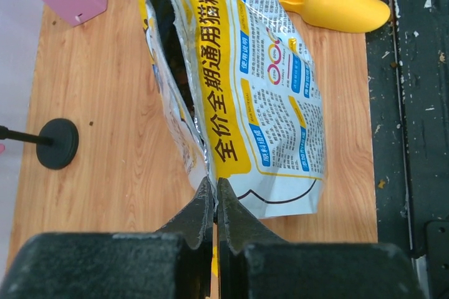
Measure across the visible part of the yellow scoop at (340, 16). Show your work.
True span ~ 11.7 cm
Endpoints: (301, 16), (389, 16)
Span in pixels = 389 - 301 = 88 px
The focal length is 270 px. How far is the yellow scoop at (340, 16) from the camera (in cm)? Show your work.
Depth = focal length * true span / span in pixels = 270 * 11.7 / 88 = 35.9 cm
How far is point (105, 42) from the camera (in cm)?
56.8
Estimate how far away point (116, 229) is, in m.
0.484
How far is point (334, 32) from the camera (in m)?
0.395
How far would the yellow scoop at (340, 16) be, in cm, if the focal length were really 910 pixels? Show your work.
Depth = focal length * true span / span in pixels = 910 * 11.7 / 88 = 121.0 cm
